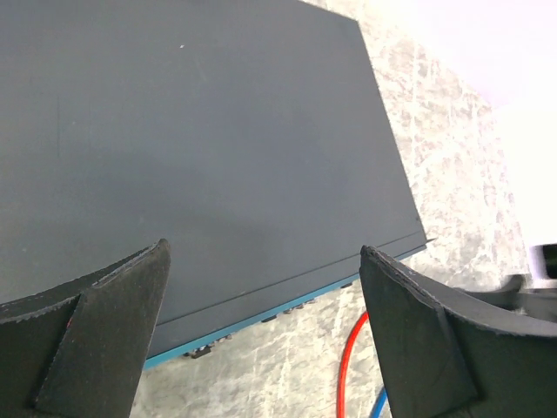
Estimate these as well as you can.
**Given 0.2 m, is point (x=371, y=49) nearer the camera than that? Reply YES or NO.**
NO

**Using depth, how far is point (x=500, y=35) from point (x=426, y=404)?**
They're about 0.751 m apart.

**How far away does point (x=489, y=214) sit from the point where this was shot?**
0.631 m or so.

